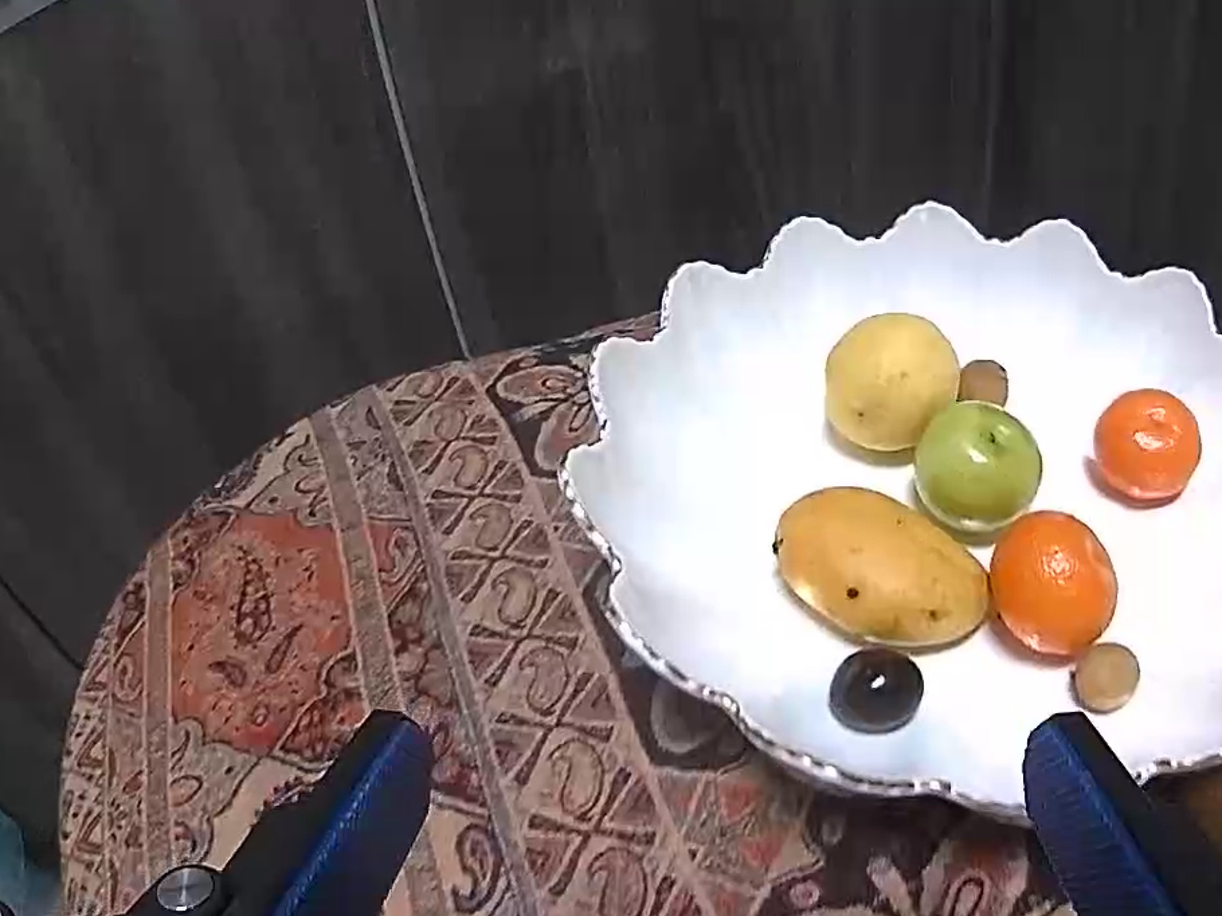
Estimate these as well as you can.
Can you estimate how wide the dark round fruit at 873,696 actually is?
roughly 2.8 centimeters
